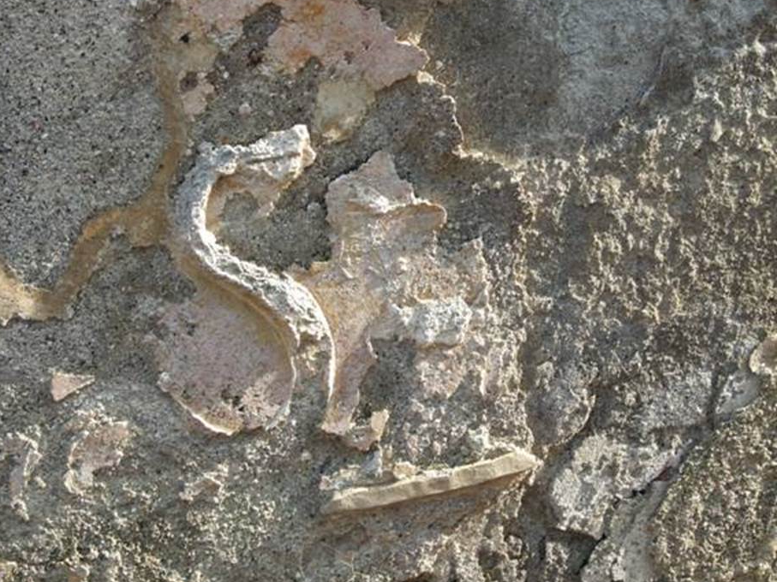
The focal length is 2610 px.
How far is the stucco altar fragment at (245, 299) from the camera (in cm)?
196.6
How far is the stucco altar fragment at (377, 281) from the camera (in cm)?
200.2
